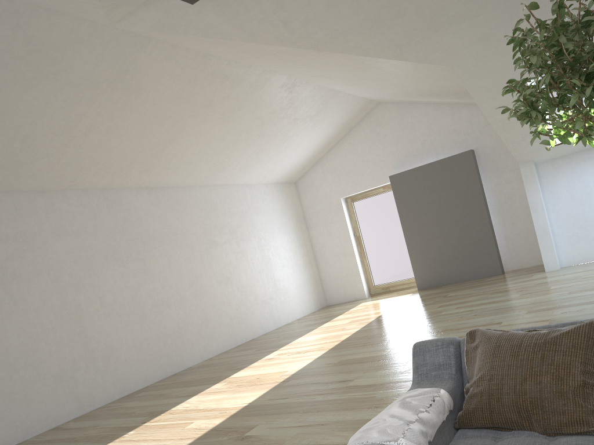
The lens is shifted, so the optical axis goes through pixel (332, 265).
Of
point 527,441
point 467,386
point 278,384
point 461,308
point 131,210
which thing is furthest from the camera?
point 131,210

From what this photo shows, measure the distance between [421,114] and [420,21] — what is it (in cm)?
474

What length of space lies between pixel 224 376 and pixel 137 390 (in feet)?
4.81

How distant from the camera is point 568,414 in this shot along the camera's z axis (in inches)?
65.1

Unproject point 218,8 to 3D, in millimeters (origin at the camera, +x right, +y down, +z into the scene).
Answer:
(-1021, -2310, 4626)

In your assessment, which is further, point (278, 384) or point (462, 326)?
point (462, 326)

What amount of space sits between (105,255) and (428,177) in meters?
5.57

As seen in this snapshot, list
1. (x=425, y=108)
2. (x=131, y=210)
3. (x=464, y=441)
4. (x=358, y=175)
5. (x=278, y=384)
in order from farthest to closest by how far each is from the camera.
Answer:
1. (x=358, y=175)
2. (x=425, y=108)
3. (x=131, y=210)
4. (x=278, y=384)
5. (x=464, y=441)

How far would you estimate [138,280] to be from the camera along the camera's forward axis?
7.25 meters

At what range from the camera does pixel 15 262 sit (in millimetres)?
5900

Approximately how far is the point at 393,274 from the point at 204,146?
15.5 ft

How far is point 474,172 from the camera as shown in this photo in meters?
8.94

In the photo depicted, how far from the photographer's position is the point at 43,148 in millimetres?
5675

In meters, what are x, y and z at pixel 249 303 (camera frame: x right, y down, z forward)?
(-1.48, 0.69, 9.11)

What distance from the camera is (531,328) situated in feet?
6.60

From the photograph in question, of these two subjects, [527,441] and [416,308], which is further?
[416,308]

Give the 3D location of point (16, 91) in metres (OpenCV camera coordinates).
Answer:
(-2.94, -1.62, 4.79)

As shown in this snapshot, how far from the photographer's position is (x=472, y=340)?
6.76 feet

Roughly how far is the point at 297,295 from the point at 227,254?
6.63ft

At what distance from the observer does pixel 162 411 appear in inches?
208

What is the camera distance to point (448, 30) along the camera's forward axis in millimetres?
5060

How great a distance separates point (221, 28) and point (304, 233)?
21.0 ft

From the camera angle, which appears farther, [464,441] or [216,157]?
[216,157]
